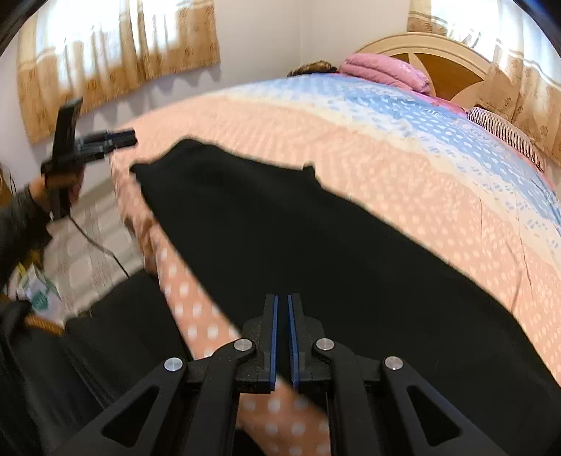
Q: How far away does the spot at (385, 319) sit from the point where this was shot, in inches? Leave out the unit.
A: 5.7
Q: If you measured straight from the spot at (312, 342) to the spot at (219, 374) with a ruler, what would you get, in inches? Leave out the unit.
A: 1.4
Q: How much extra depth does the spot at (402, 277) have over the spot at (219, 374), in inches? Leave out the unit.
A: 4.2
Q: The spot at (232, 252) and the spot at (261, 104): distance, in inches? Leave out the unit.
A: 21.8
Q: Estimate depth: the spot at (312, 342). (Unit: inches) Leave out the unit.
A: 3.0
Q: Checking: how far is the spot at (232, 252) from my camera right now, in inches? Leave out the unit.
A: 7.9
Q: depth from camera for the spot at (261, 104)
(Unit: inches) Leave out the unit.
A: 23.4
